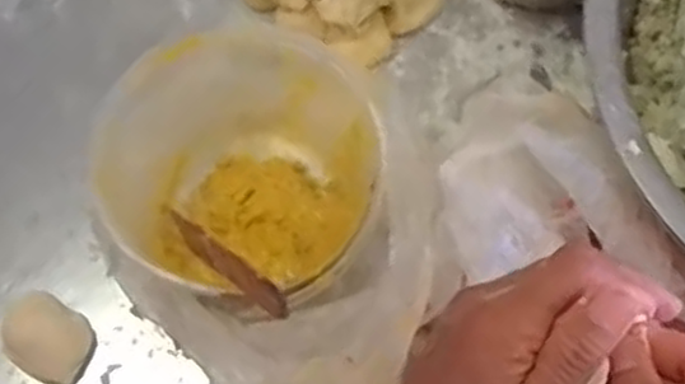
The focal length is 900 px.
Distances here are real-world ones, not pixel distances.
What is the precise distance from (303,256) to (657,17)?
278 mm

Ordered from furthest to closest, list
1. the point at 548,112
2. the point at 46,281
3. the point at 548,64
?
the point at 548,64 → the point at 46,281 → the point at 548,112

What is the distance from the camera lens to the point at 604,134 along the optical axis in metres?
0.48

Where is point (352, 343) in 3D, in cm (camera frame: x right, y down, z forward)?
(0.5, 8.2, 47.9)

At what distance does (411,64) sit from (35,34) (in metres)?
0.27

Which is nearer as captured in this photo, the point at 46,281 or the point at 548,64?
the point at 46,281

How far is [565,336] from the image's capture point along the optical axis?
0.35m

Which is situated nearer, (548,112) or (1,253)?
(548,112)

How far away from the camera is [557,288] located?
0.36 metres

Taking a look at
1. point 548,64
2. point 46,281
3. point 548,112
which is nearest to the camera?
point 548,112

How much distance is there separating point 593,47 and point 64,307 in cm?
34.7

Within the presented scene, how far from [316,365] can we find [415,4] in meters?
0.28

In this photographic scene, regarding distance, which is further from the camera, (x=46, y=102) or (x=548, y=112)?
(x=46, y=102)

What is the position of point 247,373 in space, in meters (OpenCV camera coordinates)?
(-0.048, 0.093, 0.459)

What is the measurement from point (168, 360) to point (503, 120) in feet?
0.81

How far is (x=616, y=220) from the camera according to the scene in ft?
1.54

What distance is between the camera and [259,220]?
549 mm

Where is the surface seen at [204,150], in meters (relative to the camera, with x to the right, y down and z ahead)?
(-0.089, -0.026, 0.589)

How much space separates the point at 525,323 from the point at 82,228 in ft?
1.08

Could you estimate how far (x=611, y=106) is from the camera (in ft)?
1.57

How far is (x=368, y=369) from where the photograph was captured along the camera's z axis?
476 millimetres

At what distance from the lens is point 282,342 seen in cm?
48.5

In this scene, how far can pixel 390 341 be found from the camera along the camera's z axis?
478 millimetres
